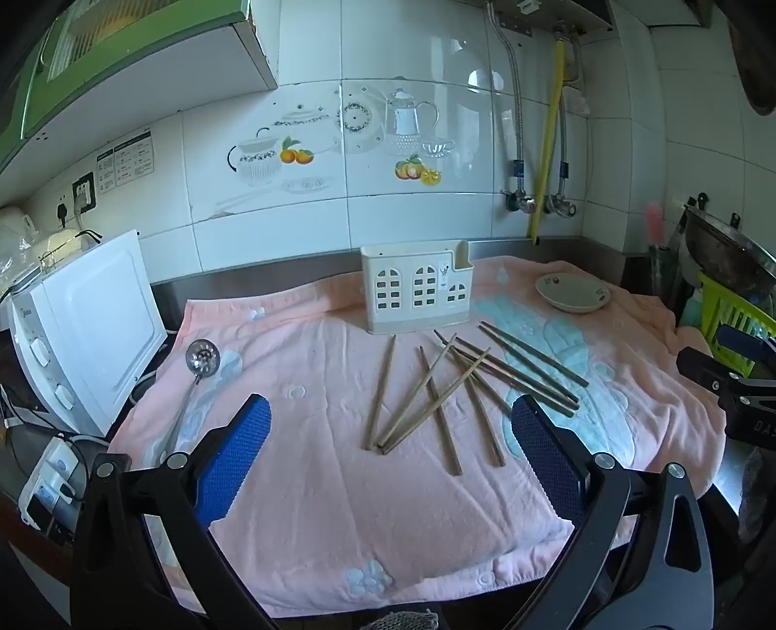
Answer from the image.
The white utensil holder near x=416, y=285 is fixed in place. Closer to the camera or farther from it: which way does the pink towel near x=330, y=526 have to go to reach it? Farther
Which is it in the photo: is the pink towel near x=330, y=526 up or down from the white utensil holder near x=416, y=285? Down
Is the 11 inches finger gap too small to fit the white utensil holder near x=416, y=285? No
